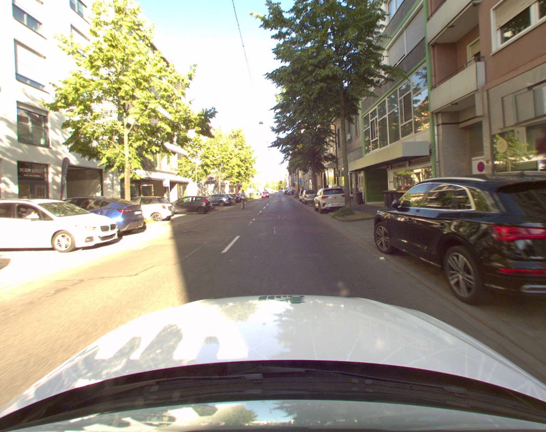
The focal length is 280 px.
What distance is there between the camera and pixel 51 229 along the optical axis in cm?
844

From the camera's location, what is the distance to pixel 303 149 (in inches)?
937

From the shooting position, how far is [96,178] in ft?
68.1

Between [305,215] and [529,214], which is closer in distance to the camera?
[529,214]

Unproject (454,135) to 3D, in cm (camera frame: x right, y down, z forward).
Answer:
(730, -318, 1100)

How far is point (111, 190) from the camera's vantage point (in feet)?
69.0

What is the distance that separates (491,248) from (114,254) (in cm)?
819

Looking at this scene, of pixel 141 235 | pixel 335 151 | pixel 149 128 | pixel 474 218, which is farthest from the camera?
pixel 335 151

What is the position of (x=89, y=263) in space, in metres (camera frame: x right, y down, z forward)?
(-4.35, 1.10, 6.92)

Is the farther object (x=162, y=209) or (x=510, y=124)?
(x=162, y=209)

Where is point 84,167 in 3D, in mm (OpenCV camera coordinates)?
(-12536, -3235, 18782)

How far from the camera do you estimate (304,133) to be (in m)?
22.4

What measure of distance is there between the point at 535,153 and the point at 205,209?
64.3ft

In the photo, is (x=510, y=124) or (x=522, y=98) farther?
(x=510, y=124)

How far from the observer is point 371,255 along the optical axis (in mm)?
6432

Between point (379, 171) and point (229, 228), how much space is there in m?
14.0

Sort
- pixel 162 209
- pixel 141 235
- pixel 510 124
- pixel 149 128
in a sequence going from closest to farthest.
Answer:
pixel 510 124
pixel 141 235
pixel 149 128
pixel 162 209

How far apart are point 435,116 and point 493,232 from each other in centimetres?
994

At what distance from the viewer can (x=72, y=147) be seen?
671 inches

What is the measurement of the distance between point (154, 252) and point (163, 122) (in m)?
7.83

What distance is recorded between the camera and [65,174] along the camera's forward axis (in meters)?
16.3

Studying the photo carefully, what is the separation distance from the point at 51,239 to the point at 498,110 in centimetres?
1355

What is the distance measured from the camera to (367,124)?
20801 millimetres
